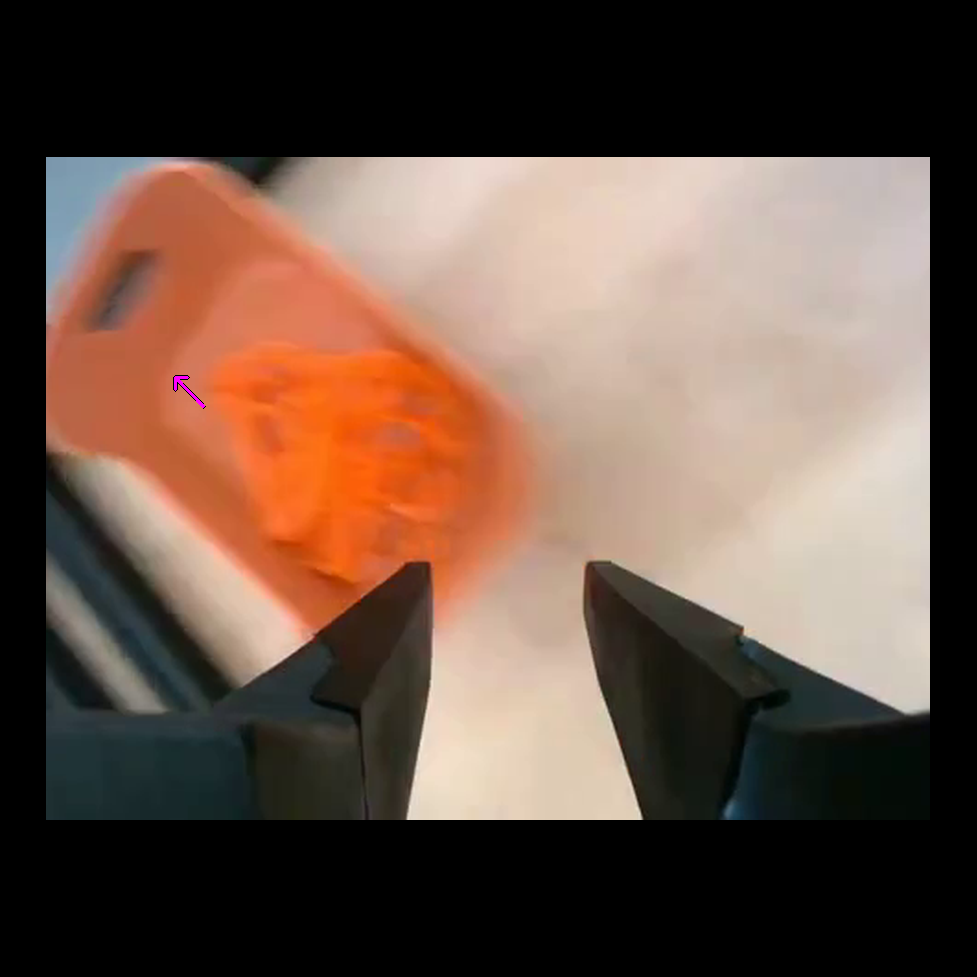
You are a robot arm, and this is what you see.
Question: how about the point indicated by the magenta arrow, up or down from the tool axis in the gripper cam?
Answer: up

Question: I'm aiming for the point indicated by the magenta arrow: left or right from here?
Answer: left

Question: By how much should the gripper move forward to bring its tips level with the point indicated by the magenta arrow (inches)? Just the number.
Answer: 5.3

